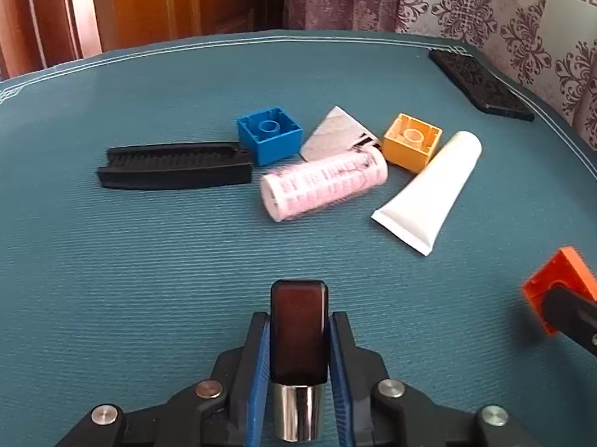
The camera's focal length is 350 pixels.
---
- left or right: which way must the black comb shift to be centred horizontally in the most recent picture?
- Right.
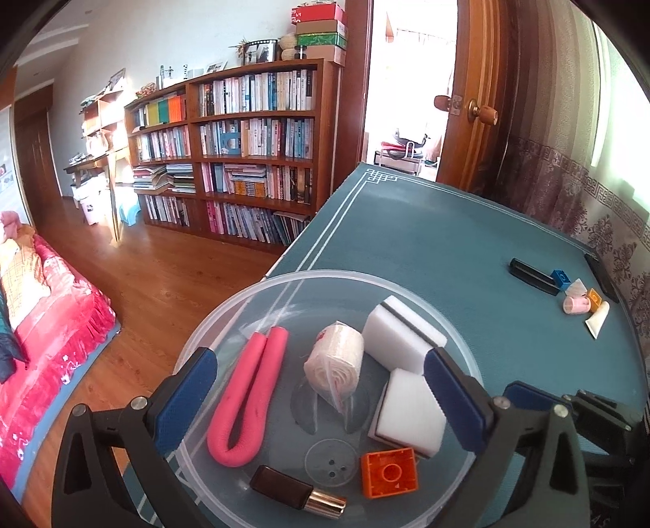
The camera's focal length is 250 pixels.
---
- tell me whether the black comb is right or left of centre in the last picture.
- Right.
